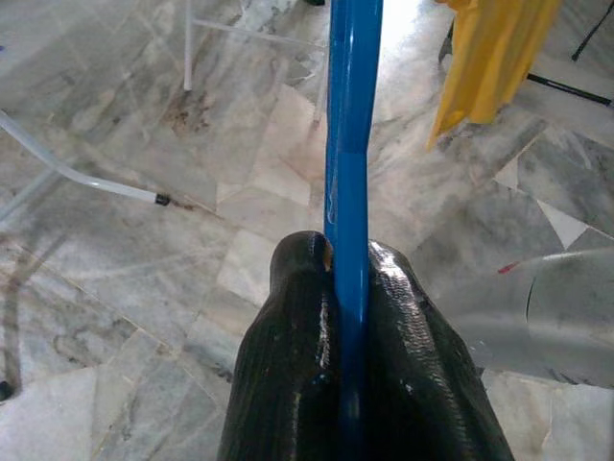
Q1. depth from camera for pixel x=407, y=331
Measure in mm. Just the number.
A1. 61

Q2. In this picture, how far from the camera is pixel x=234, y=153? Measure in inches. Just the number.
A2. 40.0

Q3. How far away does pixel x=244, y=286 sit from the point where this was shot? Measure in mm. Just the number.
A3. 844

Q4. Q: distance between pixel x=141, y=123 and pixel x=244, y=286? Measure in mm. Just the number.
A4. 556

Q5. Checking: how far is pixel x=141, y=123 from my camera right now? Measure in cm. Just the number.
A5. 105.1

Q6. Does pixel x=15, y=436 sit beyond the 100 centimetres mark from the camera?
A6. no

